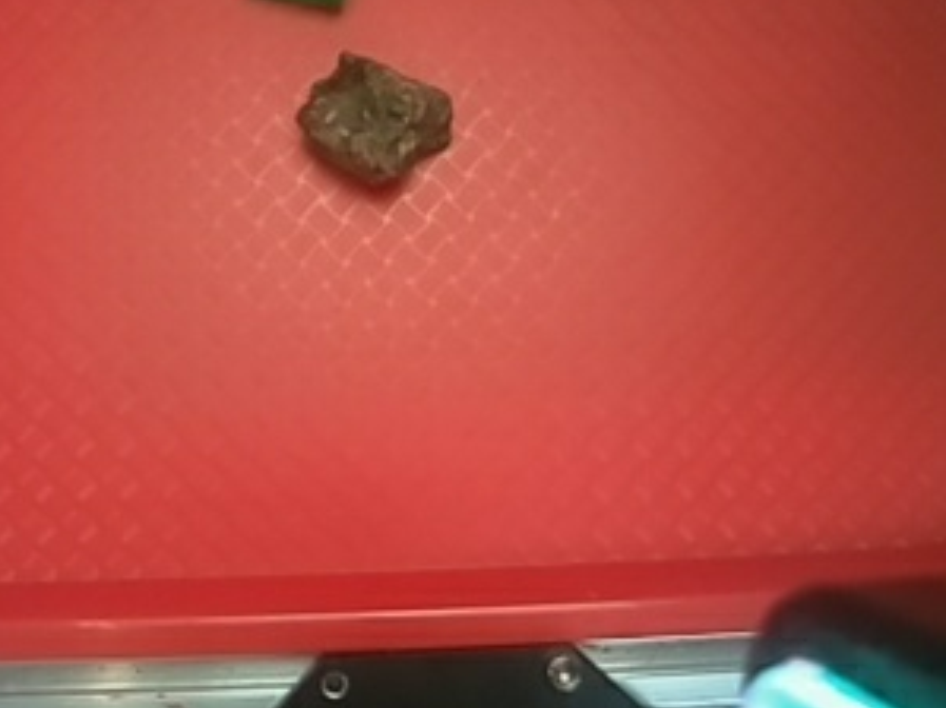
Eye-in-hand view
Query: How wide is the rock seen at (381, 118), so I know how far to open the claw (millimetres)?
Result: The rock seen at (381, 118) has a width of 36 millimetres.
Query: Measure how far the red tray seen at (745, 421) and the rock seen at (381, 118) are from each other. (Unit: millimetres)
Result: The vector from the red tray seen at (745, 421) to the rock seen at (381, 118) has a length of 120 millimetres.
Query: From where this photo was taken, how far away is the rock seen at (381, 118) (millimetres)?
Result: The rock seen at (381, 118) sits 261 millimetres from the camera.
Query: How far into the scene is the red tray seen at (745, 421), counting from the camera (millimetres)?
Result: The estimated depth of the red tray seen at (745, 421) from the camera is 266 millimetres.
